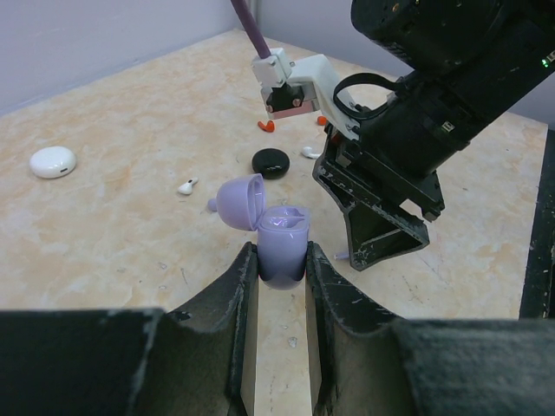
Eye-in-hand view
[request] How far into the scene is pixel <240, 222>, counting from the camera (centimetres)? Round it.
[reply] Estimated at 13 cm.
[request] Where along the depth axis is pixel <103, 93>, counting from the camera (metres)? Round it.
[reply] 0.57 m, roughly.
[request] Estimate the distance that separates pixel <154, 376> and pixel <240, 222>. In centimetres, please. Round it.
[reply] They're about 10 cm apart.
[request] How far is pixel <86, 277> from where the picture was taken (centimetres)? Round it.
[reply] 32 cm from the camera.
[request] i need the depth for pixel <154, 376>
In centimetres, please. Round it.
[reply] The camera is 4 cm from pixel <154, 376>.
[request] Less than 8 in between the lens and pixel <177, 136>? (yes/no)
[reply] No.
